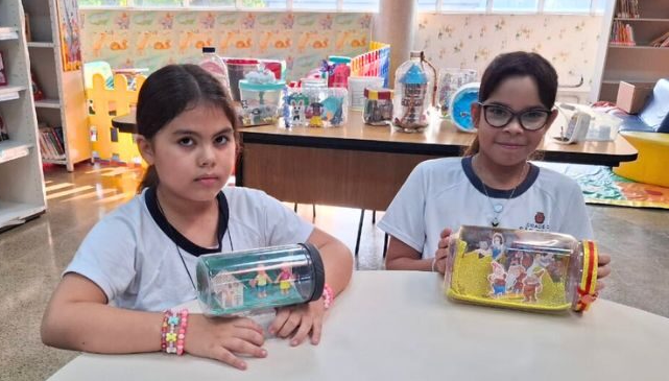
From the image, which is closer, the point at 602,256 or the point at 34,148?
the point at 602,256

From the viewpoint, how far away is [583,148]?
2185 mm

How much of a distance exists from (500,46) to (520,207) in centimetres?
658

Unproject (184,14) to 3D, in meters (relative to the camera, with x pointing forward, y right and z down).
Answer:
(6.85, -1.90, -2.23)

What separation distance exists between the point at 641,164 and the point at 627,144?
2.60 metres

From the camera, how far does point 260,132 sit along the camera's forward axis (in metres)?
2.32

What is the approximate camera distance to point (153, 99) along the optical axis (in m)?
1.10

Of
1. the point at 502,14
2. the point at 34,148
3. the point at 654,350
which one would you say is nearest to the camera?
the point at 654,350

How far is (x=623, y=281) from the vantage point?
2915 millimetres

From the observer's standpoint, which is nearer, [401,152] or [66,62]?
[401,152]

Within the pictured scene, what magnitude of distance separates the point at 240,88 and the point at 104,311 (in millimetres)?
1791

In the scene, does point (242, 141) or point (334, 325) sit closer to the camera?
point (334, 325)

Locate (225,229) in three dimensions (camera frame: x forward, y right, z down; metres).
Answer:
(1.19, -0.24, 0.09)

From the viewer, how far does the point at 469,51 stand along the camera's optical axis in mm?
7410

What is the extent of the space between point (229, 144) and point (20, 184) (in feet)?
9.88

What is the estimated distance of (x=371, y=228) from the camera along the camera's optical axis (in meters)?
3.58

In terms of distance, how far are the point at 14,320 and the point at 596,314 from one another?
232cm

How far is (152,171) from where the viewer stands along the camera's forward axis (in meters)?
1.22

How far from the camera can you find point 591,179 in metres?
4.67

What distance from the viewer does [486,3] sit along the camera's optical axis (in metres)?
7.34

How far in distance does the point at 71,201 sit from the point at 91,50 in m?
3.55

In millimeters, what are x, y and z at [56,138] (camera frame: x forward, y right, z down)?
(4455, -2275, -427)

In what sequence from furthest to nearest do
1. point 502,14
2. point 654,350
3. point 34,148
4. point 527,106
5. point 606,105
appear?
1. point 502,14
2. point 606,105
3. point 34,148
4. point 527,106
5. point 654,350
